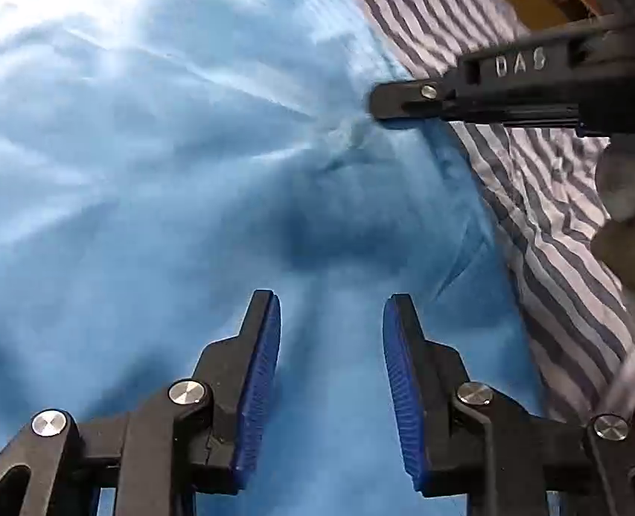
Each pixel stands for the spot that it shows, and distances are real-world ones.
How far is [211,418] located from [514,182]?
0.224 metres

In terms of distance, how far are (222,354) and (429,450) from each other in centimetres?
4.8

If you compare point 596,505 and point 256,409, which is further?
point 256,409

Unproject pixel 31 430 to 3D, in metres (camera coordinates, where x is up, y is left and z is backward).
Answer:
(-0.034, 0.052, -0.069)

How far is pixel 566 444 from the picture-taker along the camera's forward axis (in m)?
0.072

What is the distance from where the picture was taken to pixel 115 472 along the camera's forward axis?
72mm

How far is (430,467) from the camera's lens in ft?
0.233

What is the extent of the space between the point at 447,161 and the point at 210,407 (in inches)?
6.73

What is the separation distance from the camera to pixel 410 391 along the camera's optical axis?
8.8cm

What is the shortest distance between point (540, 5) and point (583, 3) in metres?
0.199

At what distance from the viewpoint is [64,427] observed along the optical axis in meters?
0.071

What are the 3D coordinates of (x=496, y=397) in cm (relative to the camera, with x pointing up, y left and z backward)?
(-2.7, -3.3, -8.0)

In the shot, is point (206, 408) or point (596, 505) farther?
point (206, 408)

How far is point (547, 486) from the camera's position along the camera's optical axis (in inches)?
2.73

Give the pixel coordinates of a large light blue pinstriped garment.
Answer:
[68, 130]

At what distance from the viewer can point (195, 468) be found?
2.85 inches

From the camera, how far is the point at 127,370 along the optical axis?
130mm
